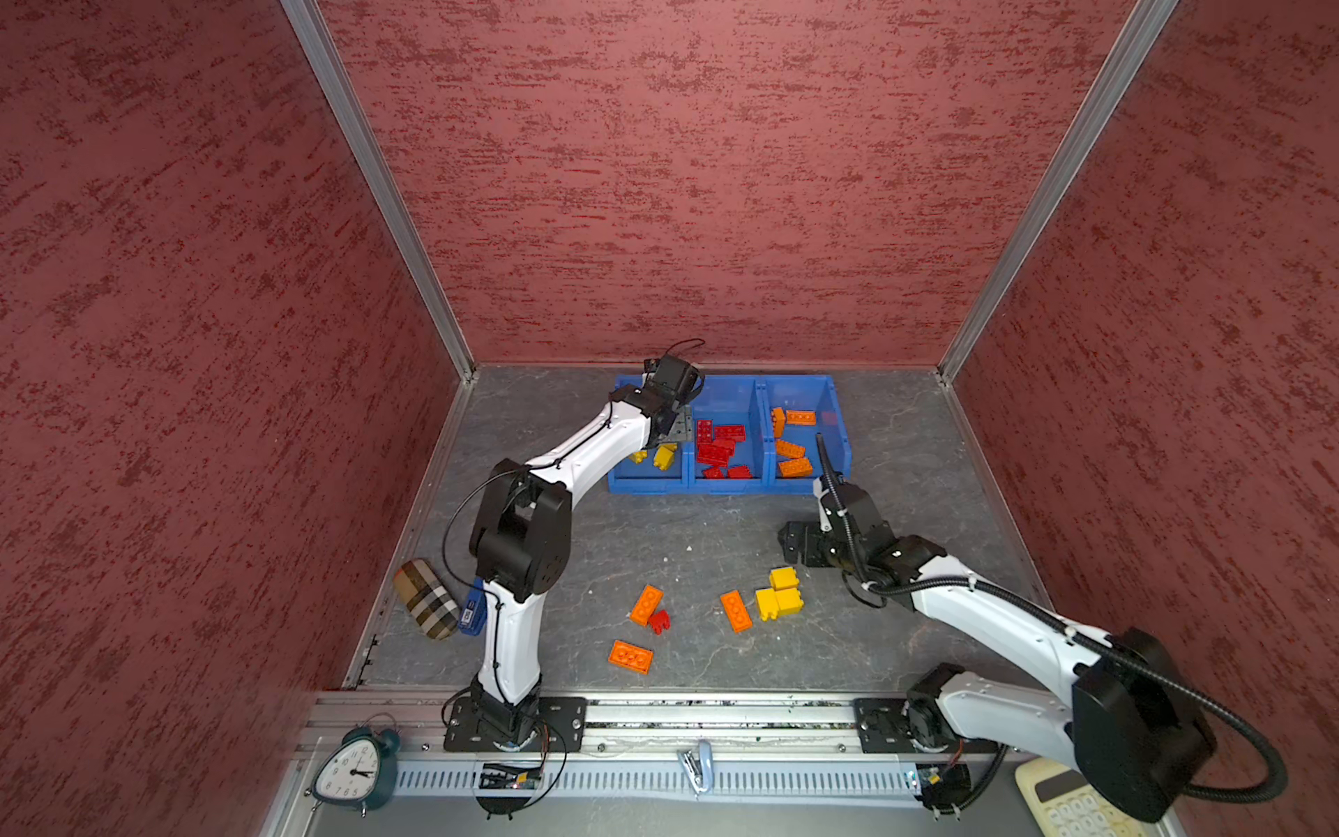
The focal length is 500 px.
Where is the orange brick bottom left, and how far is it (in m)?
(635, 658), 0.809 m
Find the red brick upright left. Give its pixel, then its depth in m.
(729, 434), 1.092 m
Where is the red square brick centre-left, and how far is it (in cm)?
(715, 447), 106.4 cm
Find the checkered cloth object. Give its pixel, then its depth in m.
(439, 614), 0.836 m
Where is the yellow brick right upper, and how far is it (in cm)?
(782, 578), 88.3 cm
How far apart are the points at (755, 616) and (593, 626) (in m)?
0.28
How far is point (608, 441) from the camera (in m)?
0.61
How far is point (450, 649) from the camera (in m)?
0.84
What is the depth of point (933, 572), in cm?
58.3
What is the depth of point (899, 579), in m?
0.60
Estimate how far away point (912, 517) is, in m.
0.99
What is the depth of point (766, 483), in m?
0.96
